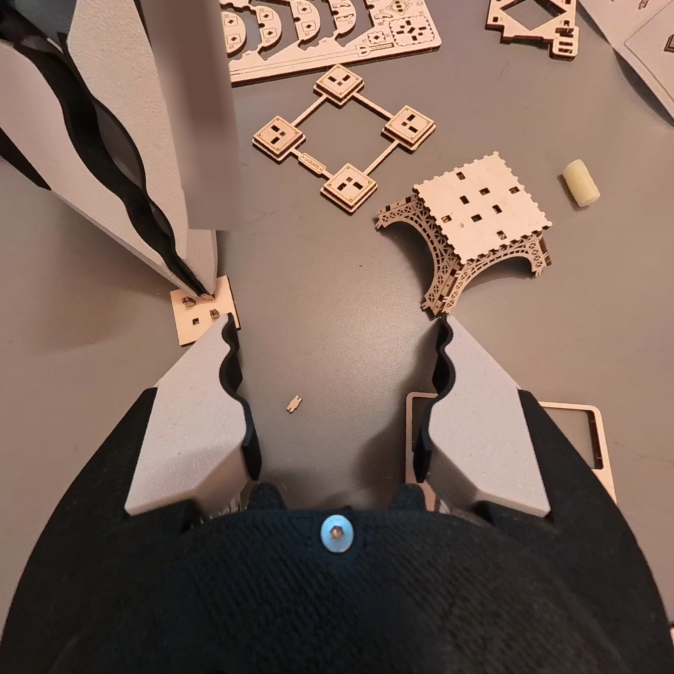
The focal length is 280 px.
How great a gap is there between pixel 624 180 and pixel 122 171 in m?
0.270

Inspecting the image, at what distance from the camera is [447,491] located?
6.8 cm

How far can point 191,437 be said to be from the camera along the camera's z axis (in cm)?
7.1

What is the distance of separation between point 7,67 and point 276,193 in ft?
0.353

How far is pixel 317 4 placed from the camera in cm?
21.5

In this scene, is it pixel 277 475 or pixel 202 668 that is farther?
pixel 277 475

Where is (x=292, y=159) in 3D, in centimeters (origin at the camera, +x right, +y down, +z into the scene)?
(-2.8, -11.2, 18.0)

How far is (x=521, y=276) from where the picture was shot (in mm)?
155

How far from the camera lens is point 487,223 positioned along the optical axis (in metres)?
0.130

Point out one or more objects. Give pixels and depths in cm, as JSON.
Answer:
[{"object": "loose peg", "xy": [294, 404], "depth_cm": 13.9}, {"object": "parts sheet", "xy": [328, 47], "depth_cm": 19.9}, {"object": "cream cylinder", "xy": [580, 189], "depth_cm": 16.0}]

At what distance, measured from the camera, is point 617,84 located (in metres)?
0.187

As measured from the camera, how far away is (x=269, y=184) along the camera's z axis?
0.574 ft

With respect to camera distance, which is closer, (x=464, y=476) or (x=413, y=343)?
(x=464, y=476)

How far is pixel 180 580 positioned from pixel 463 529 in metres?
0.048

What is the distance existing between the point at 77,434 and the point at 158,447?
0.372 feet

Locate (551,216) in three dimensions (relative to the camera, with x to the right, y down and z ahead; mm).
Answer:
(124, -70, 164)

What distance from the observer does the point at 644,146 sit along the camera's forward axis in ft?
0.572

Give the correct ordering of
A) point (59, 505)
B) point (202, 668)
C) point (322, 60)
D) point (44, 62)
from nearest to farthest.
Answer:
point (202, 668) < point (59, 505) < point (44, 62) < point (322, 60)
